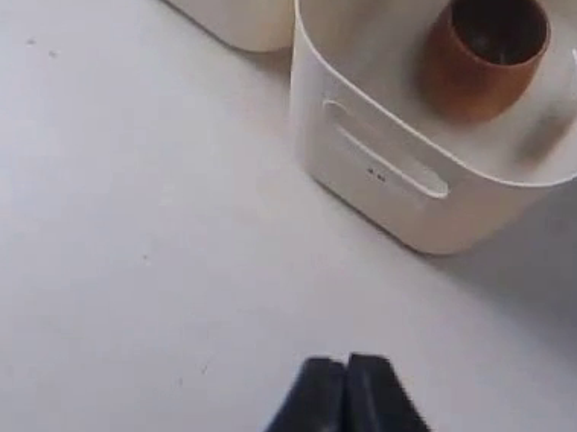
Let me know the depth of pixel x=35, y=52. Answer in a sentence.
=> From the viewpoint of this photo, pixel x=35, y=52 is 0.50 m away.
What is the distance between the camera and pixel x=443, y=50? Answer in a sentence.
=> In this image, the depth of pixel x=443, y=50 is roughly 0.46 m.
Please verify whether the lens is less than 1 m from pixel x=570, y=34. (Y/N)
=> Y
